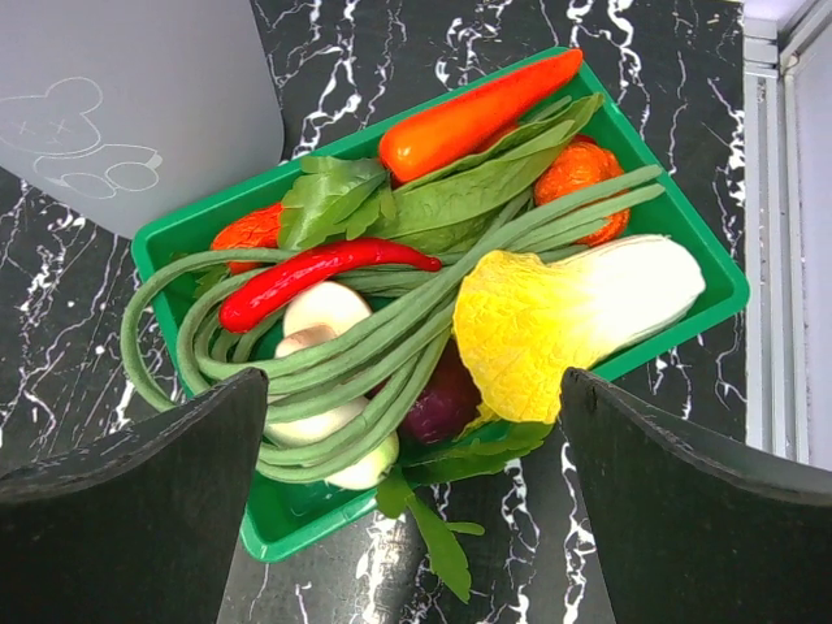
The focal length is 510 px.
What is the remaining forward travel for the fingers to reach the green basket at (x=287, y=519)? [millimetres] 35 millimetres from the fingertips.
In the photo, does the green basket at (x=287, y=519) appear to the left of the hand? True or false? true
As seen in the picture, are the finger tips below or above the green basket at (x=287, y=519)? In the picture, the finger tips are above the green basket at (x=287, y=519).
